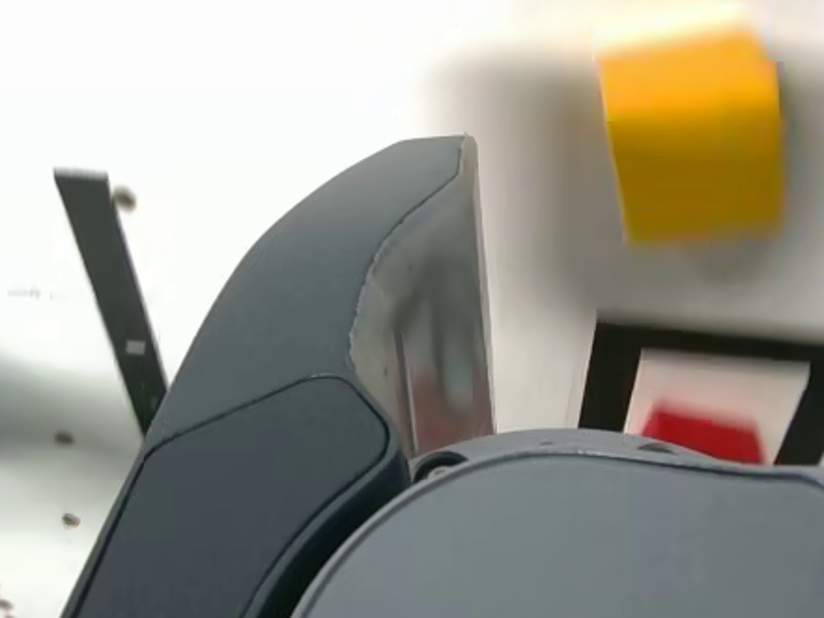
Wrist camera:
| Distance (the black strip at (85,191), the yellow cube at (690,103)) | 20.3 cm |
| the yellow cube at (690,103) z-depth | 17.2 cm |
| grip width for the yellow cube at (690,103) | 4.0 cm |
